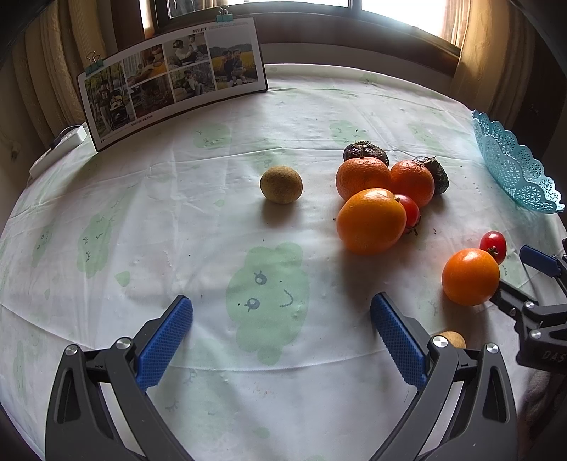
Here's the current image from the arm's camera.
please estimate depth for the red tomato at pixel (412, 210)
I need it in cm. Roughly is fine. The depth is 12 cm.
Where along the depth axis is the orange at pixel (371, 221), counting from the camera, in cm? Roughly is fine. About 11 cm from the camera.
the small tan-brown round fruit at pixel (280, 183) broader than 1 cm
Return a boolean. true
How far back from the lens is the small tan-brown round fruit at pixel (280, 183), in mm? The depth is 140 mm.
